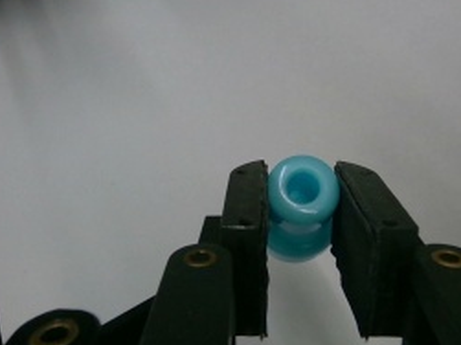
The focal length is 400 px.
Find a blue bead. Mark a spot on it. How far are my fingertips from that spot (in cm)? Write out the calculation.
Where the fingertips would meet: pixel (297, 193), depth: about 11.2 cm
Blue bead: pixel (302, 178), depth: about 9.5 cm
Forward = object depth - fingertip depth = 9.5 - 11.2 = -1.7 cm
Right of the fingertips: about 0.0 cm
Down from the fingertips: about -0.4 cm
Straight-line distance = sqrt(forward^2 + right^2 + down^2) = sqrt((-1.7)^2 + 0.0^2 + (-0.4)^2) = 1.7 cm
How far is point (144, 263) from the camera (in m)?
0.17
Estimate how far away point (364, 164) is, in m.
0.17
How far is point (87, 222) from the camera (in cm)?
17.9
